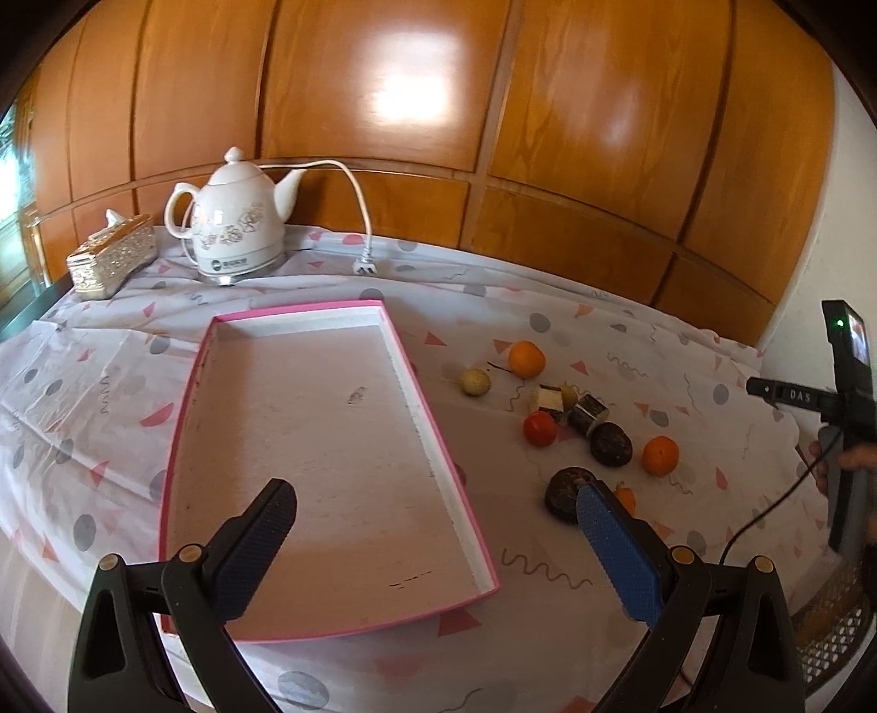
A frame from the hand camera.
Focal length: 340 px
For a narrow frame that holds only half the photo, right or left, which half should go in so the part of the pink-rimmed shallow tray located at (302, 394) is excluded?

Right

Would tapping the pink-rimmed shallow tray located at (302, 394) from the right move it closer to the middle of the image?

No

